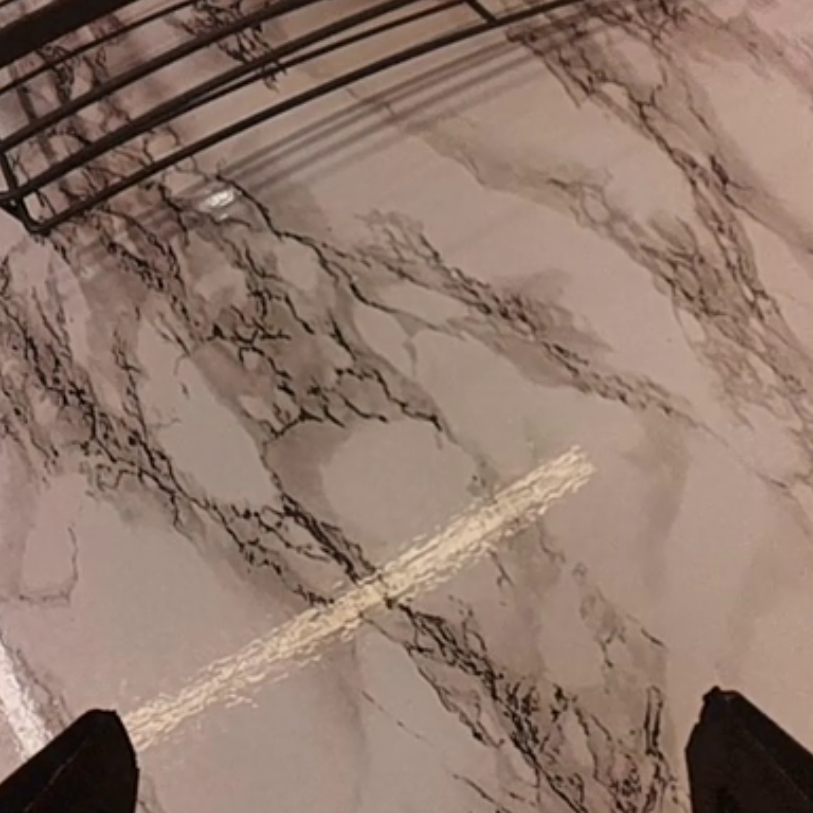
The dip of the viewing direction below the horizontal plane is 72 deg.
